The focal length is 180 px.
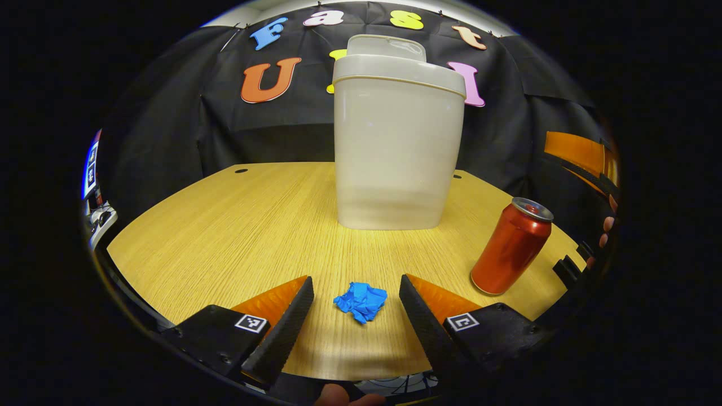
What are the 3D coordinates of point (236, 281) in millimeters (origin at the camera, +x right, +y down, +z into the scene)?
(-142, 100, 157)

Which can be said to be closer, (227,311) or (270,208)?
(227,311)

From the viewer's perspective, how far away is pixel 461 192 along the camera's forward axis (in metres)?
0.447

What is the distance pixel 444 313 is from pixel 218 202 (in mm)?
460

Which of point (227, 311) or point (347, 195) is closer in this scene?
point (227, 311)

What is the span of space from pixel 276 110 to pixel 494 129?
37.91 inches

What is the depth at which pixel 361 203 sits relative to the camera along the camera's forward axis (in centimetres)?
26.0

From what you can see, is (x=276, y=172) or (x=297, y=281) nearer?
(x=297, y=281)

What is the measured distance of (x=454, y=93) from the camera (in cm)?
17.4

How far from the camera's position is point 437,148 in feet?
0.716

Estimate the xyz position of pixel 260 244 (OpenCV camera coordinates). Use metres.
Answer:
(-0.141, 0.062, 0.226)

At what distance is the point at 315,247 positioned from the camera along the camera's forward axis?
0.771 feet

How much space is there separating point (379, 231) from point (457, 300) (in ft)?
0.619

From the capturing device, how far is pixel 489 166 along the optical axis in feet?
2.165

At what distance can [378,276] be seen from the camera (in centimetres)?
19.2

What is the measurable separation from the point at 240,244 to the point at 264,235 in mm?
42

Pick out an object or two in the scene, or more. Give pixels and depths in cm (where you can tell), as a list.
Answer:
- table (214, 225): 24.6 cm
- pop can (511, 245)
- crumpled paper (361, 301): 14.4 cm
- garbage bin (397, 146): 21.6 cm

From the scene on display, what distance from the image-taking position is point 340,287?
175mm
